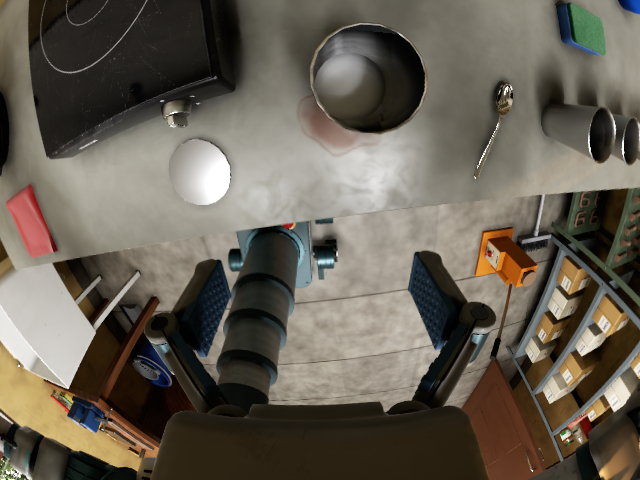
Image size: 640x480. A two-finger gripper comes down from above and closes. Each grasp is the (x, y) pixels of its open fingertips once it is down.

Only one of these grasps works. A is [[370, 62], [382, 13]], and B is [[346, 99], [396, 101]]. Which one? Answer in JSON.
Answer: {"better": "A", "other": "too_narrow"}

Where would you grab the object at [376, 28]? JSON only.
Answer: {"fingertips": [[332, 24], [348, 52]]}

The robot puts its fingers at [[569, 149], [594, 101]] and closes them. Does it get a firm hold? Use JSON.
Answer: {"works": true}

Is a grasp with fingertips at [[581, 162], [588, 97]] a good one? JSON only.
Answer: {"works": true}

